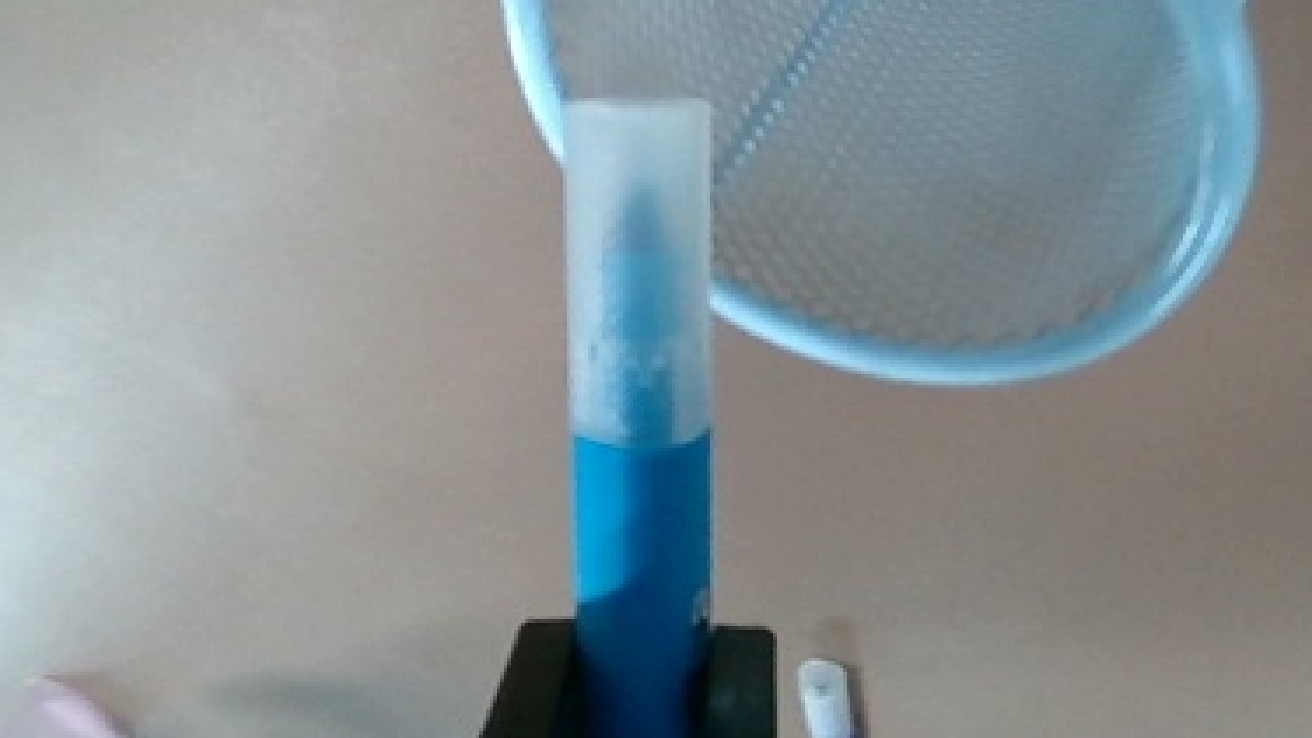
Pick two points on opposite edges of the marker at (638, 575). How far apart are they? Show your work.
Physical span ≈ 1.4 cm
Opposite edges: (576, 576), (712, 574)
Span in pixels = √((712 - 576)² + (576 - 574)²) = 136 px
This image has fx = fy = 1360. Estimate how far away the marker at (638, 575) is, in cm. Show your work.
Depth = focal length × physical span / span in pixels = 1360 × 1.4 / 136 = 14.0 cm
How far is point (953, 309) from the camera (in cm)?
18.5
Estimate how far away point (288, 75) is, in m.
0.361
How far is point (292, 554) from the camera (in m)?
0.592
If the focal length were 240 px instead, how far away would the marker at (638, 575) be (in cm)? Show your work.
Depth = focal length × physical span / span in pixels = 240 × 1.4 / 136 = 2.5 cm
